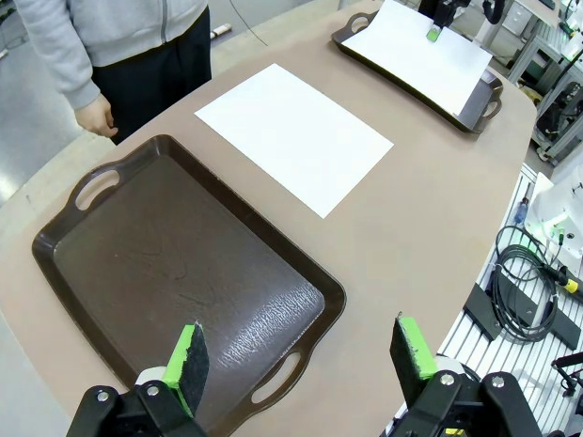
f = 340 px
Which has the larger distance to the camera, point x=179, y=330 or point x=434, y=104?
point x=434, y=104
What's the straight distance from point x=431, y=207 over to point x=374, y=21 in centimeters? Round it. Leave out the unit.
52
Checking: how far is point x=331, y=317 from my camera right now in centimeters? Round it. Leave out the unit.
42
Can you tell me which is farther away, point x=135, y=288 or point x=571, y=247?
point x=571, y=247
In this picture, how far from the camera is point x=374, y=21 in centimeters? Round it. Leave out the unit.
74
